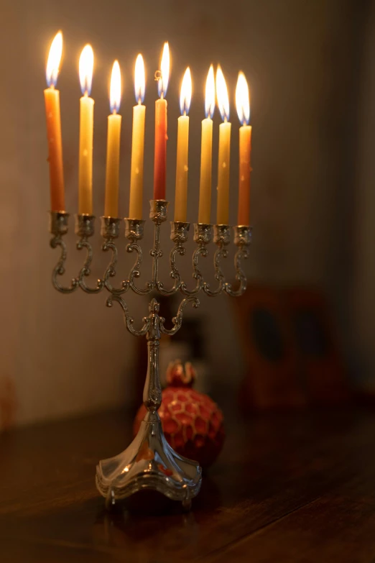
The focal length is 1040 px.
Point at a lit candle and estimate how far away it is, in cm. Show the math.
Position in the image: (54, 125)
Endpoints: (56, 34), (56, 210)
Apparent size = 210 - 34 = 176 px
Real size ~ 10.3 cm
Depth = focal length * real size / apparent size = 1040 * 10.3 / 176 = 60.9 cm
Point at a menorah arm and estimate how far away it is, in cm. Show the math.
Position in the image: (238, 259)
Endpoints: (235, 296), (244, 225)
Apparent size = sqrt((244 - 235)**2 + (296 - 225)**2) = 72 px
Real size ~ 4.9 cm
Depth = focal length * real size / apparent size = 1040 * 4.9 / 72 = 70.8 cm
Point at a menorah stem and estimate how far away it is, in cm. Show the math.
Position in the image: (153, 362)
Endpoints: (151, 410), (153, 300)
Apparent size = sqrt((153 - 151)**2 + (410 - 300)**2) = 110 px
Real size ~ 7.1 cm
Depth = focal length * real size / apparent size = 1040 * 7.1 / 110 = 67.1 cm
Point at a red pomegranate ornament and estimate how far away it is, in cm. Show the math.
Position in the image: (188, 416)
Endpoints: (168, 366), (208, 465)
Apparent size = sqrt((208 - 168)**2 + (465 - 366)**2) = 107 px
Real size ~ 7.5 cm
Depth = focal length * real size / apparent size = 1040 * 7.5 / 107 = 72.9 cm
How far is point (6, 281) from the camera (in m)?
0.88
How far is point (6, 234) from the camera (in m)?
0.88
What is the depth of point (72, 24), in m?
0.93
